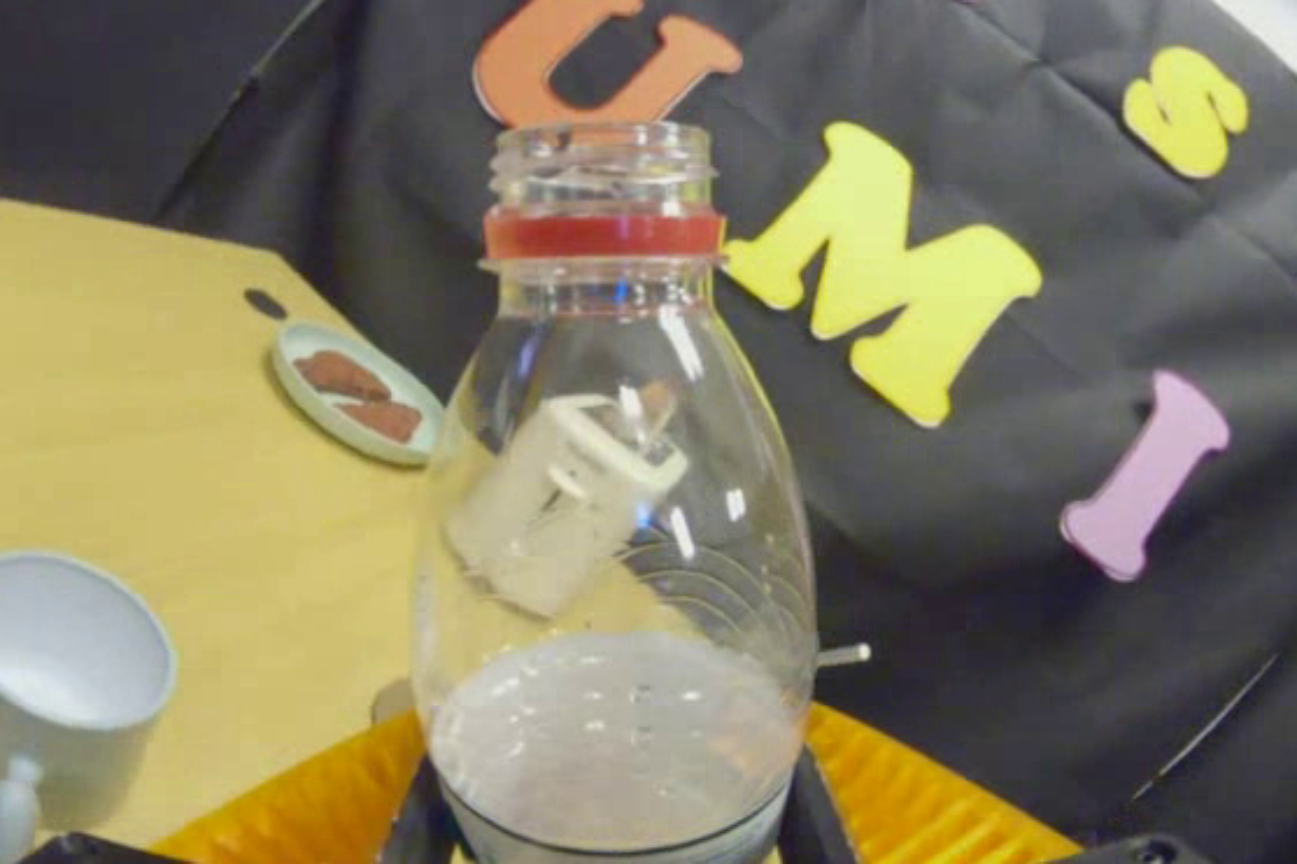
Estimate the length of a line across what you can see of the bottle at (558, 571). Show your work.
Physical span ≈ 5.4 cm
Endpoints: (419, 566), (812, 582)
Apparent span = √((812 - 419)² + (582 - 566)²) = 393 px
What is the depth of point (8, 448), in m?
0.364
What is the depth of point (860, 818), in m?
0.096
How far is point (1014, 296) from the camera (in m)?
0.841
